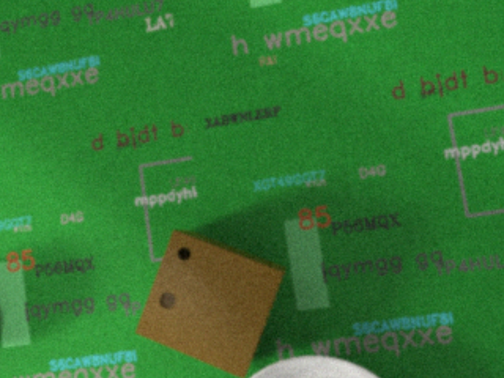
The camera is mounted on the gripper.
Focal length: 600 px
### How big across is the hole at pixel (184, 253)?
0.9 centimetres

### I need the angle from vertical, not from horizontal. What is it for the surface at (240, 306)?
90 degrees

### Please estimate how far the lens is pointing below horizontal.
83 degrees

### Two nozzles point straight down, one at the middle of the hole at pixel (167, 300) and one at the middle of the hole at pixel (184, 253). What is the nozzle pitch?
3.2 centimetres

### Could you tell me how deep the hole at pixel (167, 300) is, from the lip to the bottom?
0.6 centimetres

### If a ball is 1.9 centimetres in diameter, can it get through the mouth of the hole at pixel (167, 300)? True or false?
False

